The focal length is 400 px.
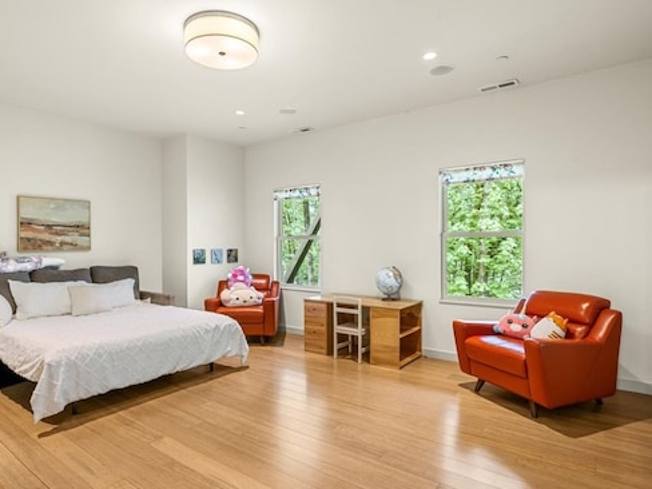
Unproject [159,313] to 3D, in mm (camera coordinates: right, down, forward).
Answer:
(-1796, 741, 4235)

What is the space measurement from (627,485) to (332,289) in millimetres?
3735

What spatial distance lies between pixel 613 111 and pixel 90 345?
4871 mm

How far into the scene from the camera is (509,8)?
111 inches

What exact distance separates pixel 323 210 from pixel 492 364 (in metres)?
3.02

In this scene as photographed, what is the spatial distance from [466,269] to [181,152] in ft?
13.5

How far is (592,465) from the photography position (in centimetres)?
245

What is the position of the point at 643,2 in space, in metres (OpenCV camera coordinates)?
(2.08, -1.60, 2.81)

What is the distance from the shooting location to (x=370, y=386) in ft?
12.4

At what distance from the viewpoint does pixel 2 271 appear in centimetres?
404

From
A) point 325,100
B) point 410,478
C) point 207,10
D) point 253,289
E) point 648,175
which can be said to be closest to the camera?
point 410,478

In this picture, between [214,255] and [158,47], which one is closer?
[158,47]

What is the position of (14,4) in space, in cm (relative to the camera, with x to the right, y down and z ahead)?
(-205, -157, 256)

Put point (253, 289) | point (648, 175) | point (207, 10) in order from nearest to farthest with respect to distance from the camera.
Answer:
point (207, 10), point (648, 175), point (253, 289)

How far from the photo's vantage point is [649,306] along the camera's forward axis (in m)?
3.64

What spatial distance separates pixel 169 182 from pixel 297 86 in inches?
109

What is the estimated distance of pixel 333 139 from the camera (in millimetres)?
5541

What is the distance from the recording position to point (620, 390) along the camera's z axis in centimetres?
375

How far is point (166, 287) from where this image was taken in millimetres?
5911

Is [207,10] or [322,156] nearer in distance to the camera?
[207,10]

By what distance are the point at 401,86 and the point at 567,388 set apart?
304 cm

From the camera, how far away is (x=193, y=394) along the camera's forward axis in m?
3.49

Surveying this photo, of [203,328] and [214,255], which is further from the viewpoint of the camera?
[214,255]
